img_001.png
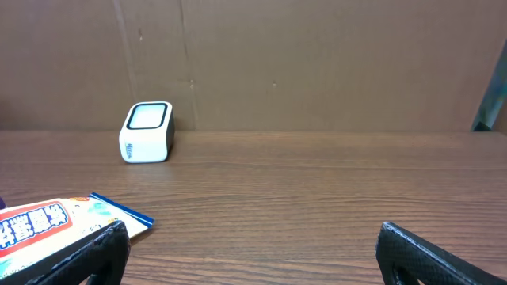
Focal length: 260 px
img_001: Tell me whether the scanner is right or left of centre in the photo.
left
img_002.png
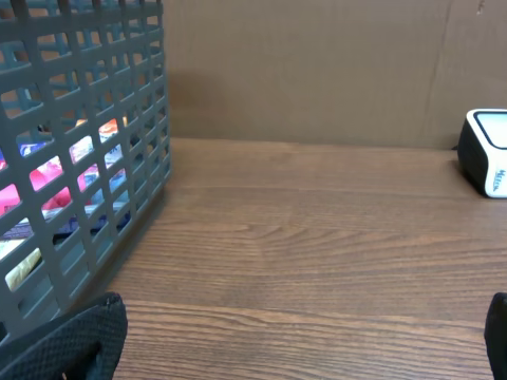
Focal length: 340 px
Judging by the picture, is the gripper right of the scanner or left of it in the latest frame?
left
